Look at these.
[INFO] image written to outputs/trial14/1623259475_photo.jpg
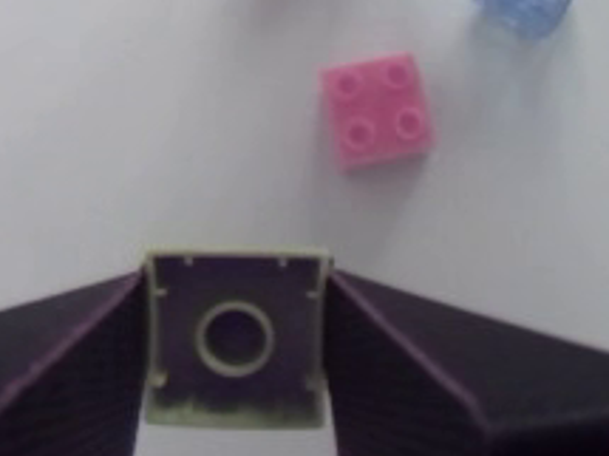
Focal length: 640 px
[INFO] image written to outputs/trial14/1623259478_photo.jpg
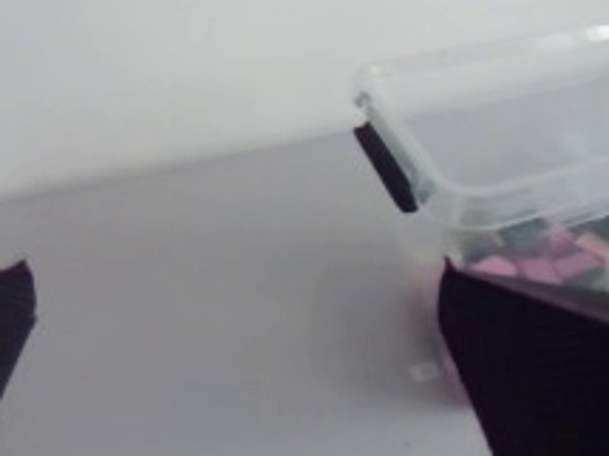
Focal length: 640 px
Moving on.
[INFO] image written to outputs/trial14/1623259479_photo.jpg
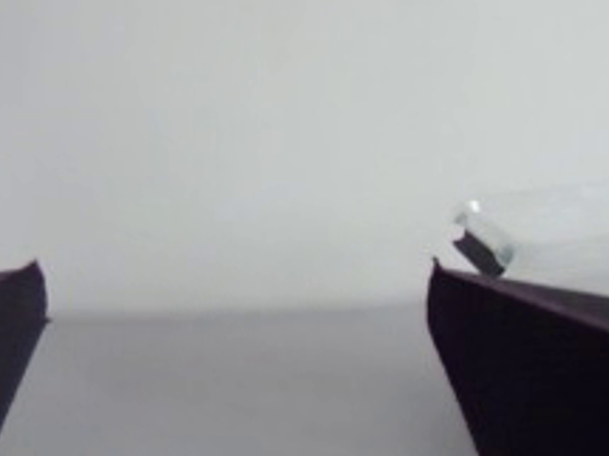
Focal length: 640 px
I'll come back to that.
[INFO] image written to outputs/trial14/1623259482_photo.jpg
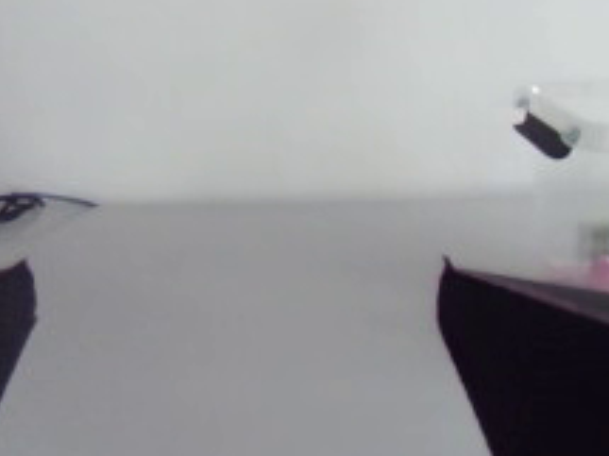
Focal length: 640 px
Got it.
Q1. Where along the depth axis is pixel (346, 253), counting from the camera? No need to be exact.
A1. 653 mm

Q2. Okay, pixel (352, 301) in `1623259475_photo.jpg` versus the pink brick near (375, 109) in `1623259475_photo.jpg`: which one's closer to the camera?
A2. pixel (352, 301) in `1623259475_photo.jpg`

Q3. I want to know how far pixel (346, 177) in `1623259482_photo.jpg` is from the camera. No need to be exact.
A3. 816 mm

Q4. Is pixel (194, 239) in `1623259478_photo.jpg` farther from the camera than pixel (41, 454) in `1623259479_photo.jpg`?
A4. yes

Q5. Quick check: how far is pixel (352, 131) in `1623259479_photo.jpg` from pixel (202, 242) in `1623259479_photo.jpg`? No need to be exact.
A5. 236 mm

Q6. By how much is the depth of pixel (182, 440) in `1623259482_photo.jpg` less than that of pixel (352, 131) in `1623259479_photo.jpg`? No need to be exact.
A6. 416 mm

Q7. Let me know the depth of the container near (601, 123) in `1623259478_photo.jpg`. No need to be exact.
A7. 475 mm

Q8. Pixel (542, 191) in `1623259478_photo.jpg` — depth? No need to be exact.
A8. 280 mm

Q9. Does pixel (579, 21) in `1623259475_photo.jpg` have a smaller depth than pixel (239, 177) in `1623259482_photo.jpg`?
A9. yes

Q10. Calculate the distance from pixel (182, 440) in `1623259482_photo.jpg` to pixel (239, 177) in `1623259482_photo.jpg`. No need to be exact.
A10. 486 mm

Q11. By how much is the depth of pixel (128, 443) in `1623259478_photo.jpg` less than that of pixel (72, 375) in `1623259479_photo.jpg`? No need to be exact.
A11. 245 mm

